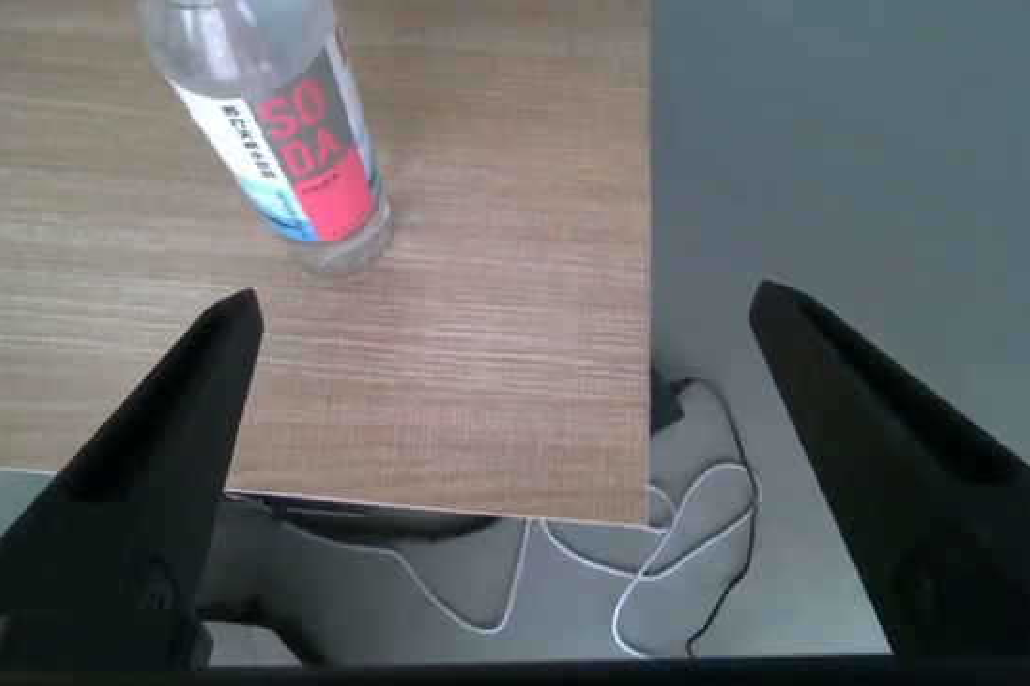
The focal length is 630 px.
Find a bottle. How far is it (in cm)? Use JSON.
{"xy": [246, 50], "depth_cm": 17.0}
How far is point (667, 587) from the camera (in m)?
0.976
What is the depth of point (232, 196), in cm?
34.1
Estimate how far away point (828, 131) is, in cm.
119.6
